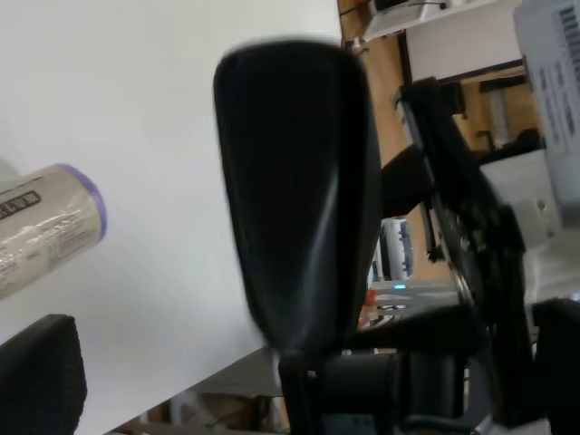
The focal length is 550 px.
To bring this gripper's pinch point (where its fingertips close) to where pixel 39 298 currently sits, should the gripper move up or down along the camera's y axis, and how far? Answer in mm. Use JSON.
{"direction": "down", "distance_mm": 28}

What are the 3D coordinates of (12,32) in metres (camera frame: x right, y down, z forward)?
(-0.197, -0.131, 0.391)

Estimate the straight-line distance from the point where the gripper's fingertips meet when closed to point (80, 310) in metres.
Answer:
0.344

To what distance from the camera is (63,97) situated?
424 millimetres

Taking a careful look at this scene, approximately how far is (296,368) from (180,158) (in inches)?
9.92

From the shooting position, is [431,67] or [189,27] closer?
[189,27]

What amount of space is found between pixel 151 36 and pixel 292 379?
0.371 m

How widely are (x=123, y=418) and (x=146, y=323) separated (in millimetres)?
76

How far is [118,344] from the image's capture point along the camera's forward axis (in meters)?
0.448

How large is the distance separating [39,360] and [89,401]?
1.158 feet

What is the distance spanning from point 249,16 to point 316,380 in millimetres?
426

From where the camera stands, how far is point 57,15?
427 millimetres

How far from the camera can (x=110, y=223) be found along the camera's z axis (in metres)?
0.452

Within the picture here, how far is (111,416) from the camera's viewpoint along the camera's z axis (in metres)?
0.435

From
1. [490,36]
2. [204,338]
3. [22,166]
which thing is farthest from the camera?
[490,36]

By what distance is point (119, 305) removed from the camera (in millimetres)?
452

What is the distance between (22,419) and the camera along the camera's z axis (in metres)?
0.097

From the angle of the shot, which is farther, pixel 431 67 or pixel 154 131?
pixel 431 67

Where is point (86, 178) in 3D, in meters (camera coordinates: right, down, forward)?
(-0.139, -0.027, 0.374)

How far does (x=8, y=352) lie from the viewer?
0.099m

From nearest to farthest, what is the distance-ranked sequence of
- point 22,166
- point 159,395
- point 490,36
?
point 22,166 → point 159,395 → point 490,36

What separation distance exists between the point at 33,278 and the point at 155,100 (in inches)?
9.08

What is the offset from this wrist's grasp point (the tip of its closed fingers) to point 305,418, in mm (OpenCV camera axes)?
(10, 182, 464)

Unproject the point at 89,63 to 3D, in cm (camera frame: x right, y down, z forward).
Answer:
(-16.3, -12.4, 44.8)

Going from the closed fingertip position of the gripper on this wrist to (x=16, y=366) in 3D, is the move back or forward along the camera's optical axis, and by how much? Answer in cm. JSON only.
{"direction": "back", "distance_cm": 2.5}

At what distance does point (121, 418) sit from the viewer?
0.445 metres

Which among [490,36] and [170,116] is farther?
[490,36]
